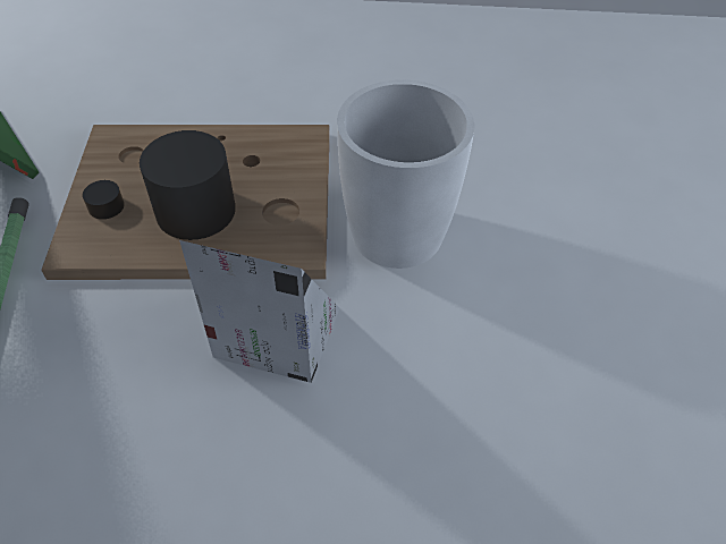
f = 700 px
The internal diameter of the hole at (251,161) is 12 mm.
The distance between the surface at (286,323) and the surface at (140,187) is 179 mm.
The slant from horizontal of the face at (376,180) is 89 deg.
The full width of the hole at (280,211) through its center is 24 mm.
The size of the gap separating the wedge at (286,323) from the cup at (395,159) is 40 mm.
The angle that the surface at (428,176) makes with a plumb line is 1 deg.
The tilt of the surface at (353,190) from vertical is 3 deg.
